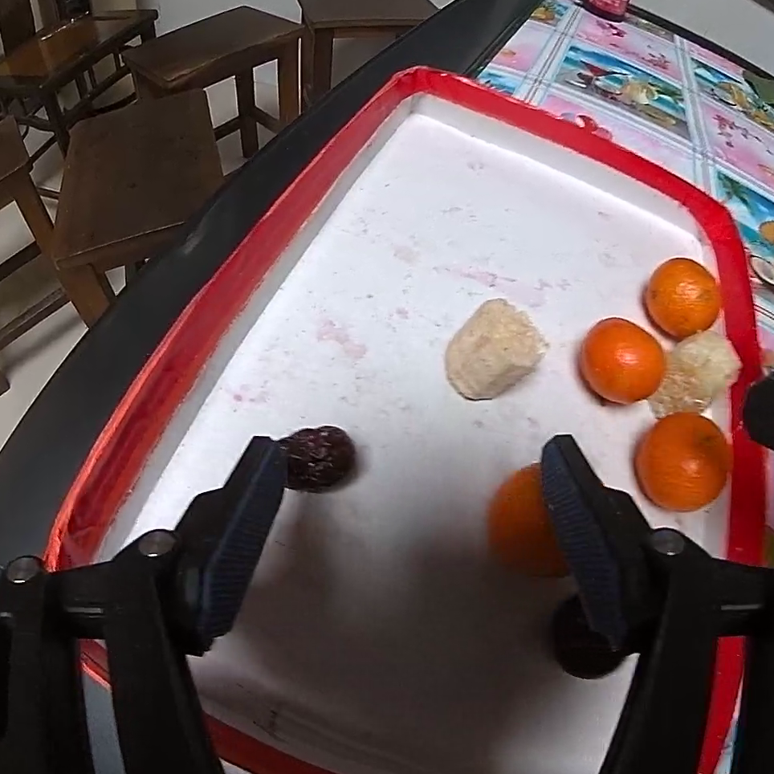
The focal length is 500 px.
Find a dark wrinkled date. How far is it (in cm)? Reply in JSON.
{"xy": [322, 454], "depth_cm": 13.8}
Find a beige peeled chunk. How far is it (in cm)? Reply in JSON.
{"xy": [496, 349], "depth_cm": 15.6}
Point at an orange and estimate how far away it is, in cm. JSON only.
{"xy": [683, 454], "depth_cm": 14.3}
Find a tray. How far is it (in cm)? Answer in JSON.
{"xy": [384, 675], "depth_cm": 11.6}
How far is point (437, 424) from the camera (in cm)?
16.5
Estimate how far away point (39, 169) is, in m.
1.245
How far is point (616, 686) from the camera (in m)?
0.118
